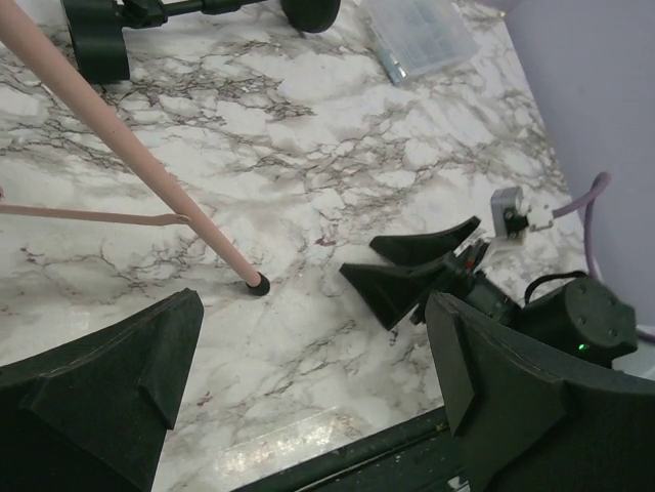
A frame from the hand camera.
From the camera's viewpoint, the farther of point (509, 138) and point (537, 357) is point (509, 138).
The distance between the lens and point (563, 36) is 0.803 m.
From the look of it, point (247, 32) is 0.489 m from the camera.
Looking through the camera, point (261, 190) is about 0.431 m away.
Point (0, 248) lies at roughly 0.301 m from the camera.
